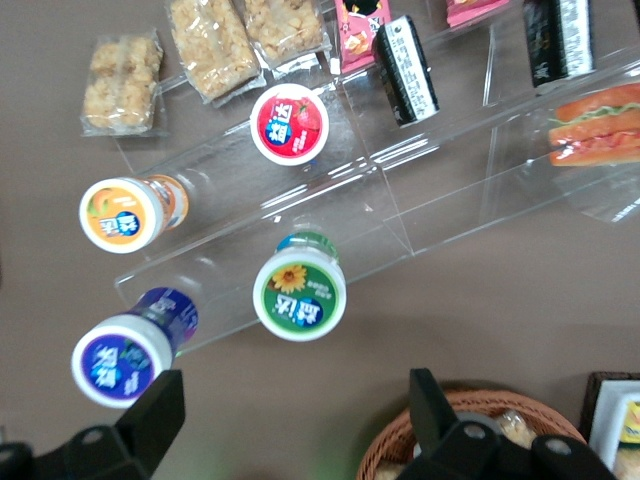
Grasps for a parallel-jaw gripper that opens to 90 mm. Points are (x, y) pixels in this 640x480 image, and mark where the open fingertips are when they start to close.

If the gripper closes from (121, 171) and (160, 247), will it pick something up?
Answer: Yes

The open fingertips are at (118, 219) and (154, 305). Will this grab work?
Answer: No

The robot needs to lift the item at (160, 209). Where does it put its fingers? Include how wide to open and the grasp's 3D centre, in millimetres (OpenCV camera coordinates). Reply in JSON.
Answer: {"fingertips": [[120, 164], [152, 256]], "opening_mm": 76, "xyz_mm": [-150, -23, 305]}

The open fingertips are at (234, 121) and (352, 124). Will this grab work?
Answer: Yes

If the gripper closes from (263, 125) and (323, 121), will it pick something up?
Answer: No

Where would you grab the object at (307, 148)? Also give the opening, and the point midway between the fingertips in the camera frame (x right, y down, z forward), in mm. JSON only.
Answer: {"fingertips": [[257, 163], [329, 93]], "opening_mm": 76, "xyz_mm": [-24, -85, 294]}

